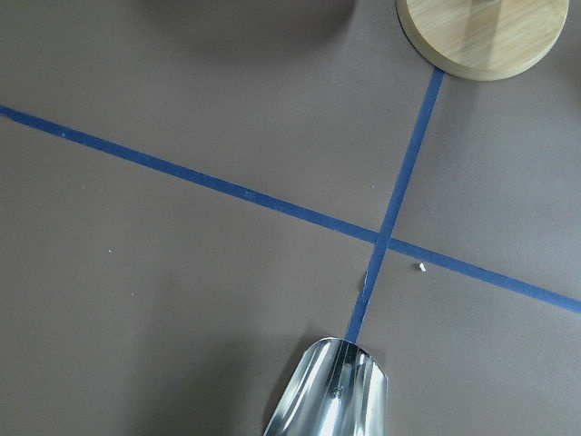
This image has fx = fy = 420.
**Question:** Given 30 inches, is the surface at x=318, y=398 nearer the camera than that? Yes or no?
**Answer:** Yes

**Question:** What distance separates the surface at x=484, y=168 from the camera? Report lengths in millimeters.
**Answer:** 366 millimeters

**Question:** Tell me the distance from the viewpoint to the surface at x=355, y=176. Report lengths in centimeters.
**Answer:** 36.3 centimeters

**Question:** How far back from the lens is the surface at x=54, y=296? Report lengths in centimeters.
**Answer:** 35.1 centimeters

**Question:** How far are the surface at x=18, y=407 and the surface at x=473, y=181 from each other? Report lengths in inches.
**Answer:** 16.8 inches

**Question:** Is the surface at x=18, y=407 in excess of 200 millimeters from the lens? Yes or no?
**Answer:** Yes

